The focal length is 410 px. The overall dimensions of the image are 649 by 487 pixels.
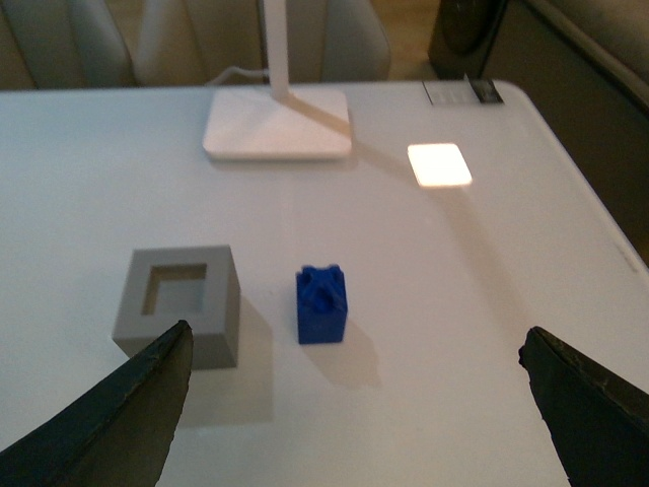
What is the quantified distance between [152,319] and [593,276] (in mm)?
498

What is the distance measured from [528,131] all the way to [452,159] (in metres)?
0.174

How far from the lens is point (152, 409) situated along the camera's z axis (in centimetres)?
8.0

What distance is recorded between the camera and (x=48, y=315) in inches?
16.30

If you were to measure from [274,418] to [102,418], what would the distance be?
0.323m

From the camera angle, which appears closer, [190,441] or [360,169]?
[190,441]

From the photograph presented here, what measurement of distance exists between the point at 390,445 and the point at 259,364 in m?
0.143

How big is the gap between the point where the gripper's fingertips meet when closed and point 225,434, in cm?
30.5

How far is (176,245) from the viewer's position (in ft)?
1.579

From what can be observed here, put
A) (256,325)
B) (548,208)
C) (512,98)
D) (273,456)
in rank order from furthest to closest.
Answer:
1. (512,98)
2. (548,208)
3. (256,325)
4. (273,456)

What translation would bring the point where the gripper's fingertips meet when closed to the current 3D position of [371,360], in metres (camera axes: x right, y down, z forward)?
(0.039, 0.090, 0.303)

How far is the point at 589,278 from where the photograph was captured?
0.488 meters

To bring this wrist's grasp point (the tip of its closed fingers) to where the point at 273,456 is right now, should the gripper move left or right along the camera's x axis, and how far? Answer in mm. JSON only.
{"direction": "left", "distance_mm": 52}

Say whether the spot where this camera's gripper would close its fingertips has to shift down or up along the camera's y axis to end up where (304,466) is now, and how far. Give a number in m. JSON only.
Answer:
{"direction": "down", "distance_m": 0.163}

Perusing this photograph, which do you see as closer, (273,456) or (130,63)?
(273,456)

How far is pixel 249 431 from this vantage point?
0.356 m

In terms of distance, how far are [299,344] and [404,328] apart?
11.2 centimetres

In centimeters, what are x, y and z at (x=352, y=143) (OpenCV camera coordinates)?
(4.3, -16.4, 63.2)

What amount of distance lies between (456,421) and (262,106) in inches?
20.16

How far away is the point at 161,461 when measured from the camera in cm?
8.6

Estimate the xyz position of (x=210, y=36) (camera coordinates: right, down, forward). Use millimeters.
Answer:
(-225, -417, 787)

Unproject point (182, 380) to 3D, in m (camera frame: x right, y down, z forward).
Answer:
(-0.033, 0.031, 0.093)

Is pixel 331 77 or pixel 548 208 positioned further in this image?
pixel 331 77

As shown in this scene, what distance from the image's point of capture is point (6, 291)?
42.8 centimetres

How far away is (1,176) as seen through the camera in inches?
21.37

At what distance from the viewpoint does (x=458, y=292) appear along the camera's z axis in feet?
1.521

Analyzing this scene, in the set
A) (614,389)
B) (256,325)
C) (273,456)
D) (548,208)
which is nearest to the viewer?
(614,389)
